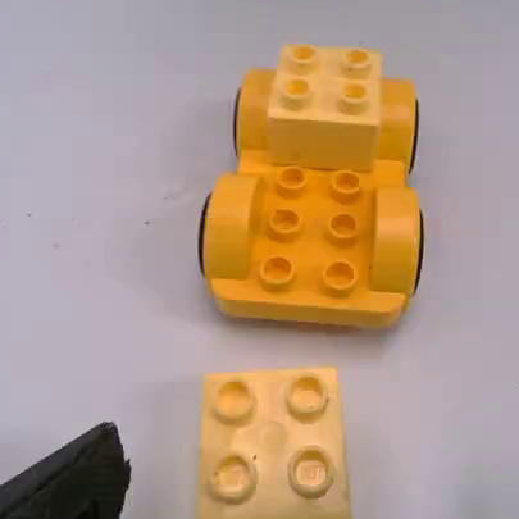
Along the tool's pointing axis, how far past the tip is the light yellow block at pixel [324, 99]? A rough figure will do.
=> approximately 8 cm
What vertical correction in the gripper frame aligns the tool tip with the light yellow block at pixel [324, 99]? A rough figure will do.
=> up 5 cm
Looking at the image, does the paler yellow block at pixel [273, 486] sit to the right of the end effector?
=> no
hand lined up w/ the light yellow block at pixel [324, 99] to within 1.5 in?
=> no
